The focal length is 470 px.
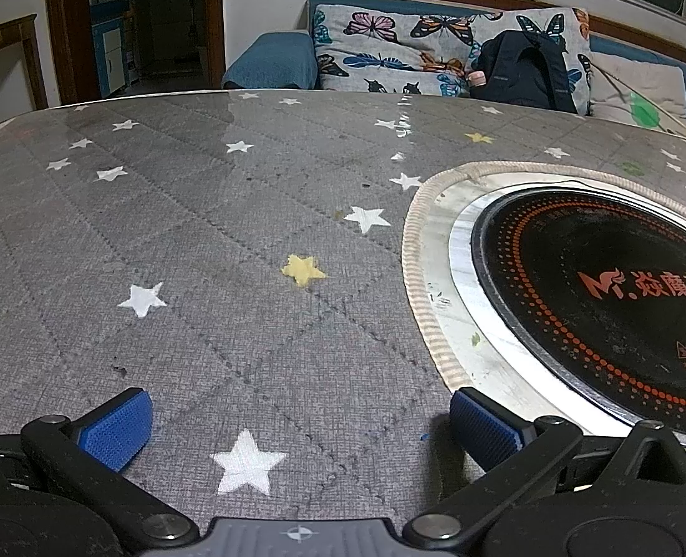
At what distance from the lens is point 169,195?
0.264 metres

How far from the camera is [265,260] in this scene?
8.47 inches

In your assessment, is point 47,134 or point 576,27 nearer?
point 47,134

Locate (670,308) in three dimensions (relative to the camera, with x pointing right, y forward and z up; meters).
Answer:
(0.178, 0.206, -0.015)

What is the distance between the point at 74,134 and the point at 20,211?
0.148 meters

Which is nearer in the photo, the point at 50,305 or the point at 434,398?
the point at 434,398

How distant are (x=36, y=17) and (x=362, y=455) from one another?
2256 millimetres

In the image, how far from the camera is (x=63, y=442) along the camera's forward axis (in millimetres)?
77

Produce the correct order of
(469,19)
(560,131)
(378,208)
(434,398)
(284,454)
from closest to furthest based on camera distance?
(284,454)
(434,398)
(378,208)
(560,131)
(469,19)

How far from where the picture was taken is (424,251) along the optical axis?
9.00 inches

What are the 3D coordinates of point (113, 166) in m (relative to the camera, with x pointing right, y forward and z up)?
(-0.162, 0.298, 0.081)

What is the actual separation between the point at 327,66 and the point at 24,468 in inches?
61.69

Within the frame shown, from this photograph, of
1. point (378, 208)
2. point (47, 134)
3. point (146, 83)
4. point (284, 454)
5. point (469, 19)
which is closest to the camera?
point (284, 454)

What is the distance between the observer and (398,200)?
0.878ft

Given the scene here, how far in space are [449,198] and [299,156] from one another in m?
0.107

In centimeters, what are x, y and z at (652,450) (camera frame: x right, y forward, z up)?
(6.8, 8.0, -3.6)

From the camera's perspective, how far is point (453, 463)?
0.134m

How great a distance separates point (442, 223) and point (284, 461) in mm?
164

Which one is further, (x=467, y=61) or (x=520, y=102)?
(x=467, y=61)

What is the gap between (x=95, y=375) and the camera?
0.498ft

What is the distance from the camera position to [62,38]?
1.579 m

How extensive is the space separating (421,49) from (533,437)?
1617 mm

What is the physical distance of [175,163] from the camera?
0.988ft
